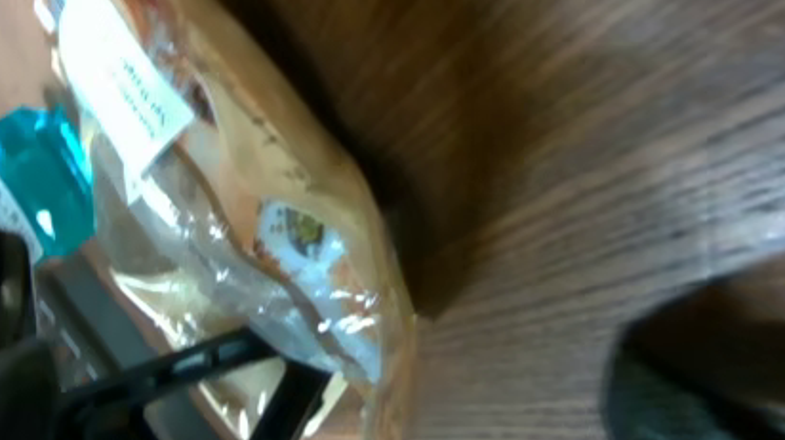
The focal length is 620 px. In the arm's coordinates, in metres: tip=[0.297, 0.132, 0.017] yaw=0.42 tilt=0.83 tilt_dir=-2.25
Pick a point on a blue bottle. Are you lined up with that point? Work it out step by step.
Blue bottle: at (12, 185)
Where the gripper would land, going straight down: (461, 243)
Offset right in the picture ≈ -0.234 m
Offset up in the picture ≈ -0.145 m (as if seen from straight overhead; perspective puts the point's pixel above the landing spot)
Picture right, in the arm's axes = (cos(yaw), sin(yaw)) = (cos(0.42), sin(0.42)) = (0.913, 0.408)
Picture up, in the arm's axes = (-sin(yaw), cos(yaw)) = (-0.408, 0.913)
Move = offset right × picture right + offset up × picture up = -0.234 × (0.913, 0.408) + (-0.145) × (-0.408, 0.913) = (-0.154, -0.228) m
New position = tip + move = (0.297, 0.132) + (-0.154, -0.228) = (0.143, -0.096) m
Length of the move = √((-0.154)² + (-0.228)²) = 0.275 m
Lined up (within 0.02 m)? 0.275 ≥ 0.02, so no
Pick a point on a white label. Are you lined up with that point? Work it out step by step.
White label: at (126, 94)
Where the gripper would land, going straight down: (461, 243)
Offset right in the picture ≈ -0.066 m
Offset up in the picture ≈ 0.012 m
Picture right, in the arm's axes = (cos(yaw), sin(yaw)) = (cos(0.42), sin(0.42)) = (0.913, 0.408)
Picture up, in the arm's axes = (-sin(yaw), cos(yaw)) = (-0.408, 0.913)
Move = offset right × picture right + offset up × picture up = -0.066 × (0.913, 0.408) + 0.012 × (-0.408, 0.913) = (-0.065, -0.016) m
New position = tip + move = (0.297, 0.132) + (-0.065, -0.016) = (0.232, 0.116) m
Length of the move = √((-0.065)² + (-0.016)²) = 0.067 m
Lined up (within 0.02 m)? 0.067 ≥ 0.02, so no
